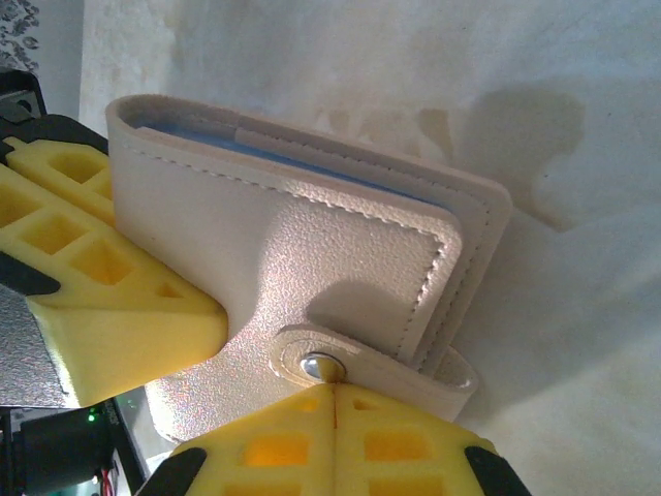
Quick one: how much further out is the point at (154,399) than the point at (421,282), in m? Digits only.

0.051

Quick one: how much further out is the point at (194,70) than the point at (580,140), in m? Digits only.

0.136

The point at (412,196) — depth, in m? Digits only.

0.078

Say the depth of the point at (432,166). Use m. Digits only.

0.076

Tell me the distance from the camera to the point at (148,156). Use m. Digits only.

0.072

